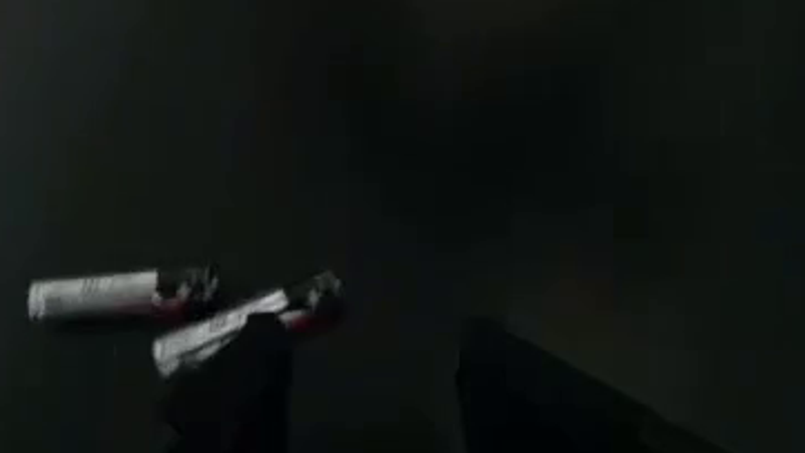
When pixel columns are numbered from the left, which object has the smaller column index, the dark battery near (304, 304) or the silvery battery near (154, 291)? The silvery battery
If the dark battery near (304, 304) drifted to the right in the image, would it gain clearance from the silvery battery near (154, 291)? Yes
